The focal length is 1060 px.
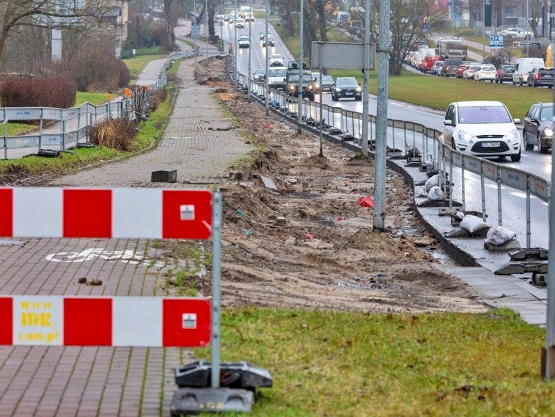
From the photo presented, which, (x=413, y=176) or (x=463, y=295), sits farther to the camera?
(x=413, y=176)

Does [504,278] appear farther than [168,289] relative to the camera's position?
Yes

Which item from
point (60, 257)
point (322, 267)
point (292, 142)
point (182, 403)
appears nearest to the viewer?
point (182, 403)

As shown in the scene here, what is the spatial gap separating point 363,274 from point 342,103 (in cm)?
5844

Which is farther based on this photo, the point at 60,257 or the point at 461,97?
the point at 461,97

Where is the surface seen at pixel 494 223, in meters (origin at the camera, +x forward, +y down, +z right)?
(18.14, 0.26, 3.71)

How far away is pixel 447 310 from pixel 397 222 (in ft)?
30.3

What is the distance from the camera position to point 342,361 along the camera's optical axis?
22.7 feet

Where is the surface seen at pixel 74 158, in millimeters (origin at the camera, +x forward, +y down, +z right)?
(25461, -1195, -4903)

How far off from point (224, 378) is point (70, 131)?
26764 millimetres

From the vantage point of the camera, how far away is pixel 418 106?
64.9 m

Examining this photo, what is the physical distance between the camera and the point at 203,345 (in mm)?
5761

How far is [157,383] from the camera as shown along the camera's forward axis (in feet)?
20.7

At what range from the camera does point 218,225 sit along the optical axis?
556cm

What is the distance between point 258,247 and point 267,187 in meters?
8.67

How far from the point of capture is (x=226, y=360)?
6712 millimetres

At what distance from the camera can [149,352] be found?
706 centimetres

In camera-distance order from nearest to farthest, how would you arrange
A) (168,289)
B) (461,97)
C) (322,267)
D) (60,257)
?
(168,289) → (60,257) → (322,267) → (461,97)

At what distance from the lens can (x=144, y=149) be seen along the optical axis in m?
31.1

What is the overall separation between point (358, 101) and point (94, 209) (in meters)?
67.2

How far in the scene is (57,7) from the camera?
174 feet

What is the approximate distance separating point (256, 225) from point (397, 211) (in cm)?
508

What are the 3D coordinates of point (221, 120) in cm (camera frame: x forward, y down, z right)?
(4891, -409, -258)
